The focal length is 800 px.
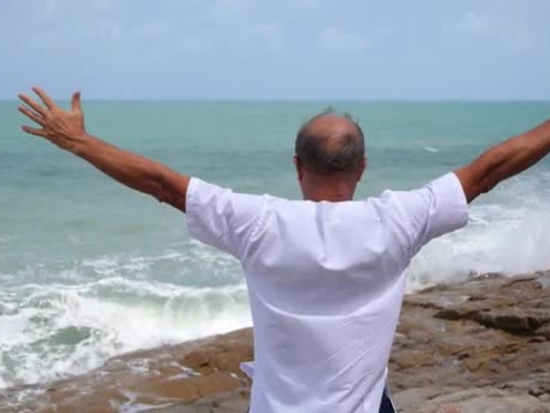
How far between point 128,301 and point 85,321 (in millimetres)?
1037

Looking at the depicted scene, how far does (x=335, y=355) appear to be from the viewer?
1721 millimetres

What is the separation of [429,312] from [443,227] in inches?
289

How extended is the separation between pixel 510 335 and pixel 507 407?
10.2ft

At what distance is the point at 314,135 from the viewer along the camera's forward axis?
71.7 inches

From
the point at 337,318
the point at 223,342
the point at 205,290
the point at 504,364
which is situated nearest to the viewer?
the point at 337,318

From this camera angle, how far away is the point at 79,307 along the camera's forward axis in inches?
440

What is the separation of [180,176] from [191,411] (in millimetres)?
4618

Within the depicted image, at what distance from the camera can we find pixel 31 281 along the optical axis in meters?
12.8

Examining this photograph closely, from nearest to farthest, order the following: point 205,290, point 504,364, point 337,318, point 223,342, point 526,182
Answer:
point 337,318 < point 504,364 < point 223,342 < point 205,290 < point 526,182

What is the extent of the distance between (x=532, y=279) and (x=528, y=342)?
8.80ft

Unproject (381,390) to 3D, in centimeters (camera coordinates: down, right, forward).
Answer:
(42, 24, 182)

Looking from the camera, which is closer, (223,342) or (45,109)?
(45,109)

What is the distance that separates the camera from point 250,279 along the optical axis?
1.76 m

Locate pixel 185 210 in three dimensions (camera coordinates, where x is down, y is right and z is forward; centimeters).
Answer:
(1, -20, 179)

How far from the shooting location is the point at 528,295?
9.13 metres

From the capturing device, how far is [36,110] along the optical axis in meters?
1.93

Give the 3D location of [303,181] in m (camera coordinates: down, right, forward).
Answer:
(-0.06, 0.07, 1.86)

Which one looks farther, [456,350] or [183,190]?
[456,350]

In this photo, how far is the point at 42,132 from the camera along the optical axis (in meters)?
1.94

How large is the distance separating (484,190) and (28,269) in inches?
505

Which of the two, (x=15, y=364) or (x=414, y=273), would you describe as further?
(x=414, y=273)

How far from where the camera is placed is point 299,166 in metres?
1.88
